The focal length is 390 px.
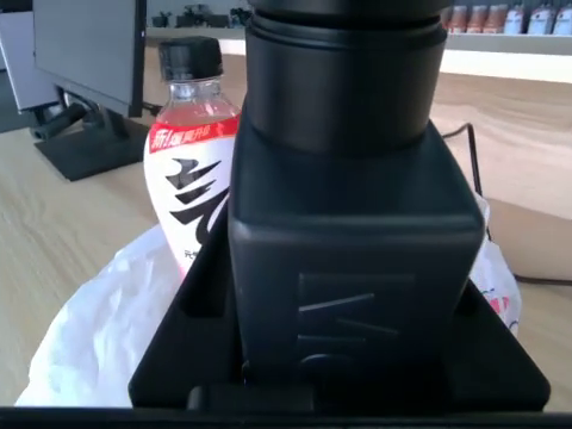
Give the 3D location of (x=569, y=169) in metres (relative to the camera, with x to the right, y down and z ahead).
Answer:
(0.285, -0.045, 0.386)

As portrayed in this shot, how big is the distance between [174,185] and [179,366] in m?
0.118

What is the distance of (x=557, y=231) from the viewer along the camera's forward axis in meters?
0.411

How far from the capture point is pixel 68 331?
0.670 feet

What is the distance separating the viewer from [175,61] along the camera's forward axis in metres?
0.169

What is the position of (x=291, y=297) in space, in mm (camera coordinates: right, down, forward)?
(1, 14, 63)

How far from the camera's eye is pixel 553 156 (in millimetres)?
390

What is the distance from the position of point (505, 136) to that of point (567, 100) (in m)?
0.064

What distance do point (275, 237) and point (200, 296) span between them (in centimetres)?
3.5

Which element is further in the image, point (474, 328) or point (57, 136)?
point (57, 136)

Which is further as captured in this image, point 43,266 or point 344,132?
point 43,266

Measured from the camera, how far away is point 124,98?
475 millimetres

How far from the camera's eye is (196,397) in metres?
0.062

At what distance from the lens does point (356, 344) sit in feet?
0.229

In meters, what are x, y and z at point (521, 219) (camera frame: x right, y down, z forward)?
(0.262, 0.006, 0.429)

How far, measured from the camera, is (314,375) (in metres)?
0.075

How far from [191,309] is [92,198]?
1.637 ft

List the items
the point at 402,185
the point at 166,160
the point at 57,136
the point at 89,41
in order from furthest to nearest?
1. the point at 57,136
2. the point at 89,41
3. the point at 166,160
4. the point at 402,185

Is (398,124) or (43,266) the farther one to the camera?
(43,266)

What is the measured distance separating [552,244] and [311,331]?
421mm

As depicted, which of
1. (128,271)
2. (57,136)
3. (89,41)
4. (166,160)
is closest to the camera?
(166,160)

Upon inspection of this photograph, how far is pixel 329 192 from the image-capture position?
6.1 centimetres

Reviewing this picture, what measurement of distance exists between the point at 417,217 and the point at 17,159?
774 millimetres
